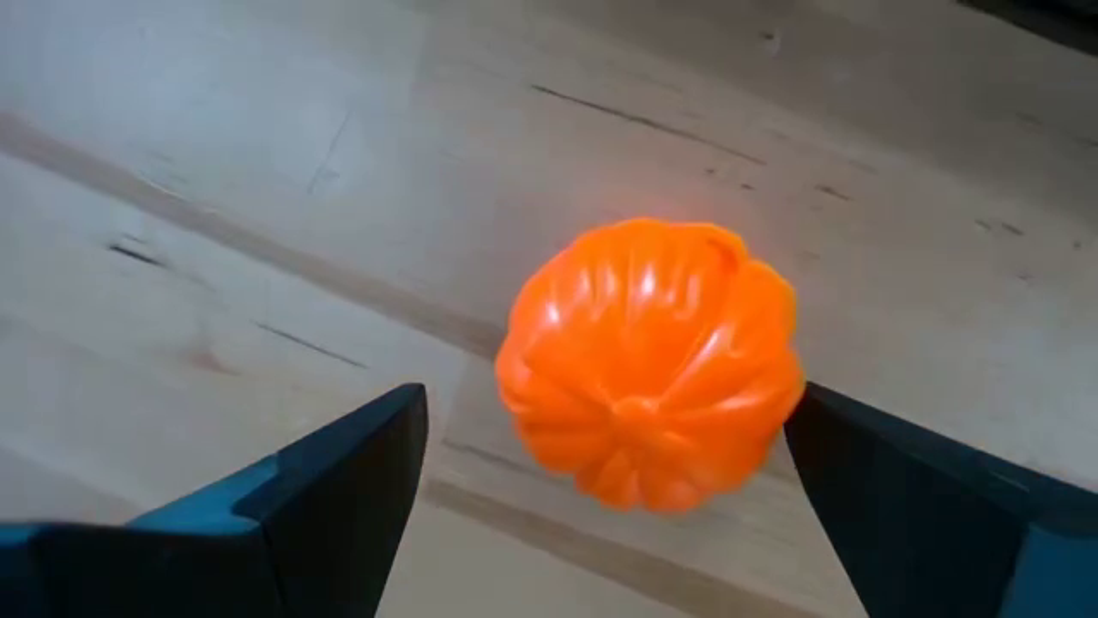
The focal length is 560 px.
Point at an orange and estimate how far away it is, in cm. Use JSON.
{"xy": [651, 364], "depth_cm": 8.7}
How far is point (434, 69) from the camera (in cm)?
10.9
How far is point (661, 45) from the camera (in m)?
0.10
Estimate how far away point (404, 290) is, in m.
0.12
